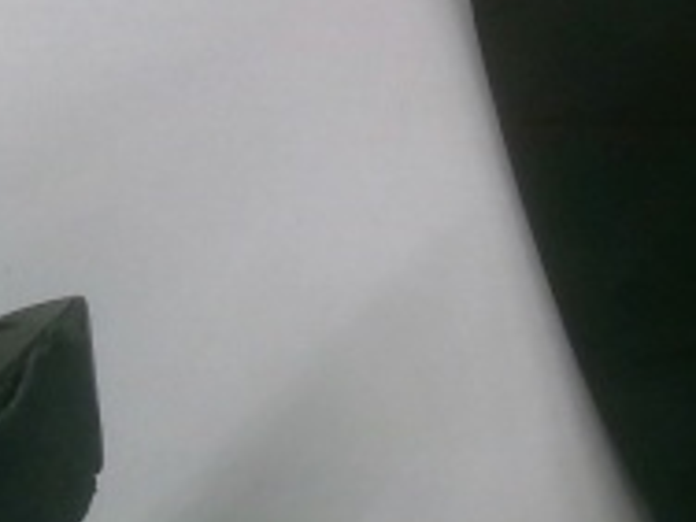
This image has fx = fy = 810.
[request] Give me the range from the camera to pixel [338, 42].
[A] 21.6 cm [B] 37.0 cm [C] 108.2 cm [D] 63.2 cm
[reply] A
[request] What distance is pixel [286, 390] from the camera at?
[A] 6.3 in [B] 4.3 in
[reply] A
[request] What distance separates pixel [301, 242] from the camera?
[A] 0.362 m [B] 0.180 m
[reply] B
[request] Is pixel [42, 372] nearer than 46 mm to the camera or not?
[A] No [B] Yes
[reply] A
